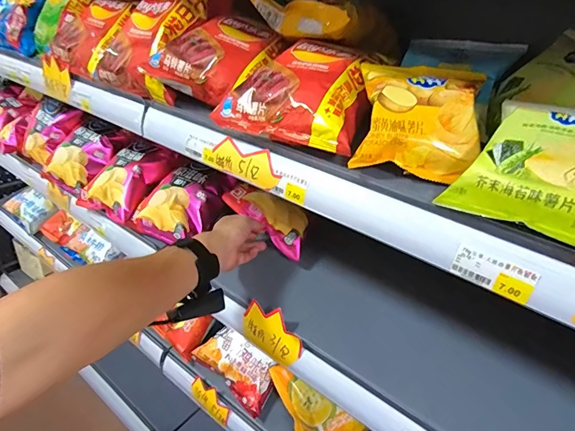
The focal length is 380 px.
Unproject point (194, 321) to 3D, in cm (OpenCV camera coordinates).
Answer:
(-18.2, 20.7, 74.4)

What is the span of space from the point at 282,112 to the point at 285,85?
31mm

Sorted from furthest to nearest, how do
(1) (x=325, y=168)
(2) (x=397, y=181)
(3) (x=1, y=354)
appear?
(1) (x=325, y=168), (2) (x=397, y=181), (3) (x=1, y=354)

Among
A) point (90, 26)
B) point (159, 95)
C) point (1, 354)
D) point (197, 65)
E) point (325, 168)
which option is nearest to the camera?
point (1, 354)

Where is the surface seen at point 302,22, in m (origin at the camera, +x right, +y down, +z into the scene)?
(0.018, -0.231, 0.456)

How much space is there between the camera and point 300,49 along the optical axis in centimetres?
44.9

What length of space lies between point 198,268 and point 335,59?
290 mm

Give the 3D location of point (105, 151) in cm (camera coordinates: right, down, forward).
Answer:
(-37.2, -13.1, 77.6)

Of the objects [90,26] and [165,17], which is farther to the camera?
[90,26]

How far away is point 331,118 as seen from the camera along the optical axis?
374 millimetres

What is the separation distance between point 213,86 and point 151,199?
27.5 cm

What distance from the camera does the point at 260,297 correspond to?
585 mm

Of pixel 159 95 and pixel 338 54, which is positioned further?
pixel 159 95

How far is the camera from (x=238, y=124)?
1.386 feet

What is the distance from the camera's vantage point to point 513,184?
0.980 feet

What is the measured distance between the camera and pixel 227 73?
46.7 centimetres

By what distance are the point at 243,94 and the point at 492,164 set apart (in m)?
0.259

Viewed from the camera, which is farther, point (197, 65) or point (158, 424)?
point (158, 424)

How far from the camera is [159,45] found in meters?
0.496

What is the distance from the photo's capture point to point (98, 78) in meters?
0.552

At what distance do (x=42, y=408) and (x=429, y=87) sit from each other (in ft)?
3.598

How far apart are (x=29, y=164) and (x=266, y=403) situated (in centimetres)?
73.7

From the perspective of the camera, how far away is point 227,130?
0.431 m
